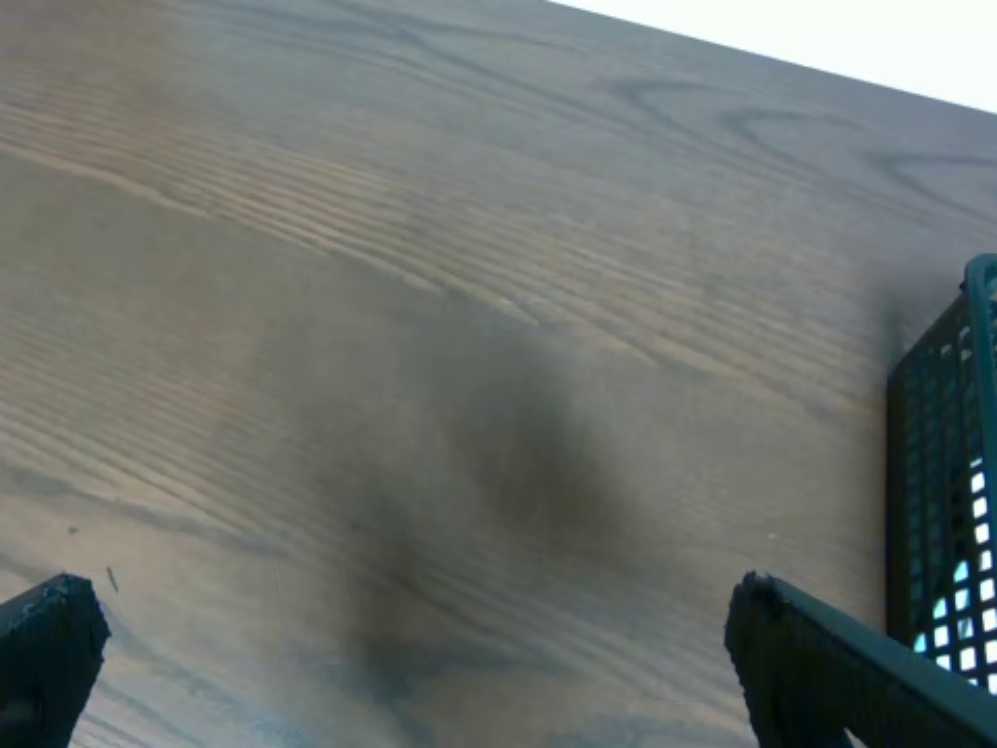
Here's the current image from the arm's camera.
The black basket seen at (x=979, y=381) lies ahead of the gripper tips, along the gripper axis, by 21 centimetres.
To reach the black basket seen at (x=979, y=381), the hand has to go right.
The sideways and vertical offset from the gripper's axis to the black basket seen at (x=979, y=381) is 26 centimetres to the right and 7 centimetres down.
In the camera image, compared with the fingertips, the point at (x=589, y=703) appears lower.
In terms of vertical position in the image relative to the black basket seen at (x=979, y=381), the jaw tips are further down.
